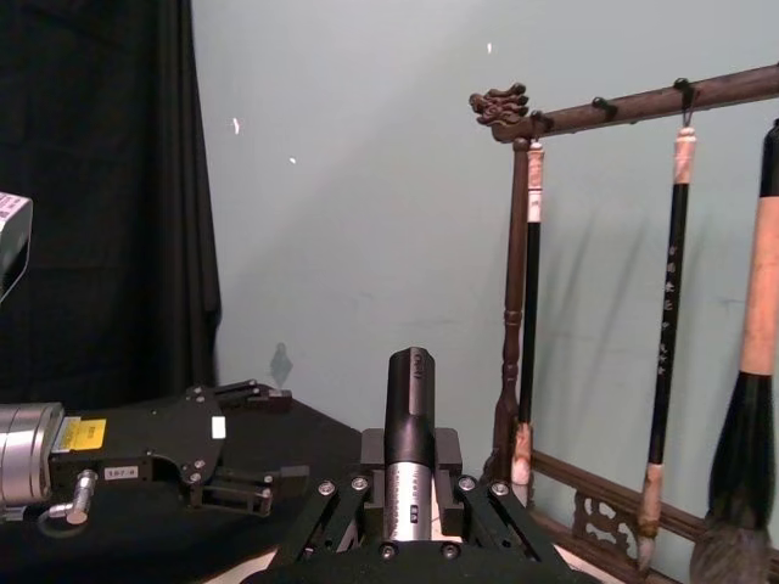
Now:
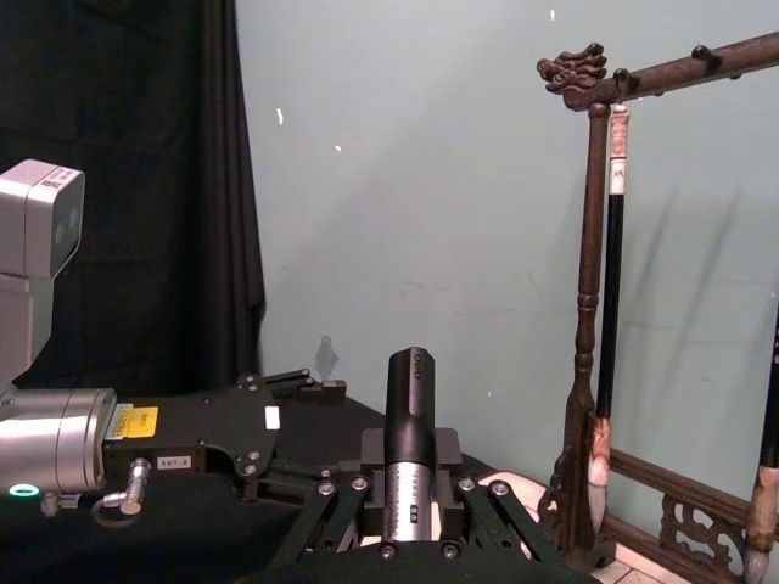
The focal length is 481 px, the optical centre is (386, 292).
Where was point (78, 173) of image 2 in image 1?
[26, 201]
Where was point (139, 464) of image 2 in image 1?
[86, 475]
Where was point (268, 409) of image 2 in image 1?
[214, 419]
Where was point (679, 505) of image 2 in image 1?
[588, 499]
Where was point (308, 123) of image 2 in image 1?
[264, 134]
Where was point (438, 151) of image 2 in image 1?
[387, 168]
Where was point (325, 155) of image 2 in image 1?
[280, 166]
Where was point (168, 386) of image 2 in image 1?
[120, 395]
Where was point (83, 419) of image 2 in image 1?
[29, 433]
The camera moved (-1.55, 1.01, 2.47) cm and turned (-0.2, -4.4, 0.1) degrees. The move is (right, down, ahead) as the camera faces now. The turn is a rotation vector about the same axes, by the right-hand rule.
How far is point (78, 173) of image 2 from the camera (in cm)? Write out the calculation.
In image 1: (26, 201)
Lens distortion: small
With the camera's turn undone = (26, 201) rotated by (0.2, 4.4, -0.1) degrees = (80, 205)
Shift in y = 205 - 173 = 32 px
Pixels from centre = 205 - 292 = -87 px
Depth = (focal length * move down - pixels from centre * move ahead) / shift = (481 * 1.01 - (-87) * 2.47) / 32 = (485.81 - (-214.89)) / 32 = 700.7 / 32 = 21.9 cm
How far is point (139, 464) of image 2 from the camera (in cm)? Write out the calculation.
In image 1: (86, 475)
Lens distortion: small
With the camera's turn undone = (86, 475) rotated by (0.2, 4.4, -0.1) degrees = (136, 466)
Shift in x = 136 - 139 = -3 px, too small to triangulate
Estimated depth ≈ 26.7 cm
